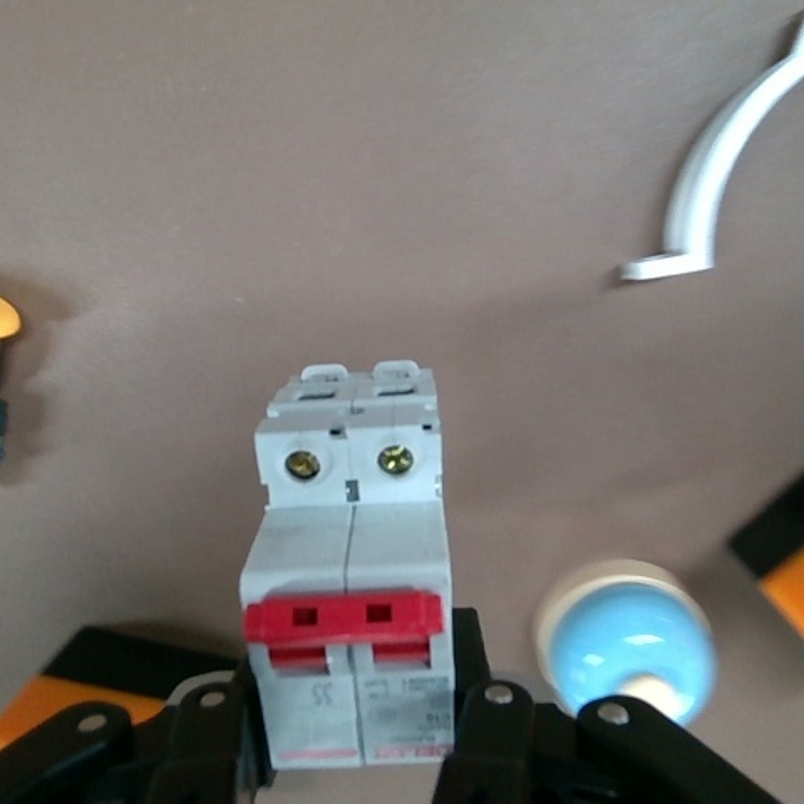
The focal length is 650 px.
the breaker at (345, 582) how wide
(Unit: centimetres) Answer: 3.6 cm
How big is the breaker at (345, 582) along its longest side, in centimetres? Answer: 8.7 cm
